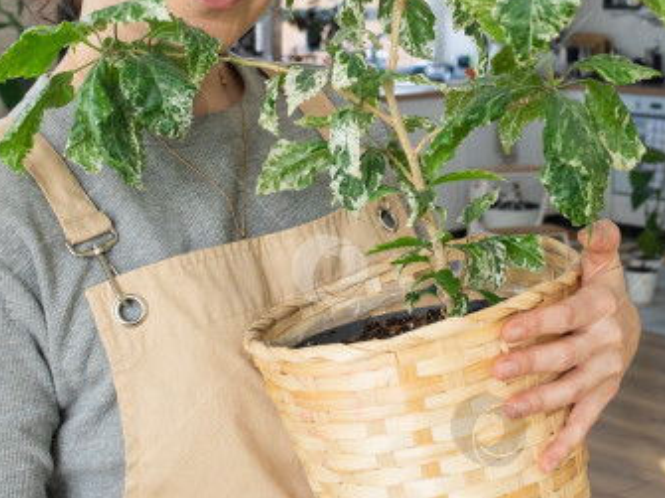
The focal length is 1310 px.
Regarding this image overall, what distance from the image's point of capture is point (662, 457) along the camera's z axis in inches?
158

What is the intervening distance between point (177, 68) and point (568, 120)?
0.76ft

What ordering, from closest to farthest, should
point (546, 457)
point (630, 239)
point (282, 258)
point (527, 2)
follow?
point (527, 2) → point (546, 457) → point (282, 258) → point (630, 239)

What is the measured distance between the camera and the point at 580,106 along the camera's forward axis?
783mm

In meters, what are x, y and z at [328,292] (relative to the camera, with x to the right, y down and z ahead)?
(0.00, 0.03, 0.92)

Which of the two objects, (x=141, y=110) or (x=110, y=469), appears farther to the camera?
(x=110, y=469)

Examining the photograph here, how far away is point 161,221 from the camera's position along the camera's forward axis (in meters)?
0.98

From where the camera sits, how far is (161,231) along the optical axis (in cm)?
97

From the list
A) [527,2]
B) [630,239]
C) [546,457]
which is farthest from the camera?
[630,239]

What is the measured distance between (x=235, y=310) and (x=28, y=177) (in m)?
0.18

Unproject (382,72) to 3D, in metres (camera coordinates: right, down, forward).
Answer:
(0.03, -0.10, 0.76)

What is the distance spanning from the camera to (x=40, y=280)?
0.90 m

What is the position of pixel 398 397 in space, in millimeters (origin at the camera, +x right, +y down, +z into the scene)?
(38, 85, 759)

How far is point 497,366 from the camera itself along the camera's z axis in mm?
777

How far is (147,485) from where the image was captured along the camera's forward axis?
0.94 meters

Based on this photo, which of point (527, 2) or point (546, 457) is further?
point (546, 457)

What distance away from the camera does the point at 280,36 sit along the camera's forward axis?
749cm

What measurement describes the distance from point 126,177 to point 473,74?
292 millimetres

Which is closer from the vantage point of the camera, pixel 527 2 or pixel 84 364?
pixel 527 2

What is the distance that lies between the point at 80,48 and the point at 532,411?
42 cm

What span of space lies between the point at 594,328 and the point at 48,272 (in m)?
0.36

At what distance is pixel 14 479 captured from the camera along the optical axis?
871mm

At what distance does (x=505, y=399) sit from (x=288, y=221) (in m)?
0.33
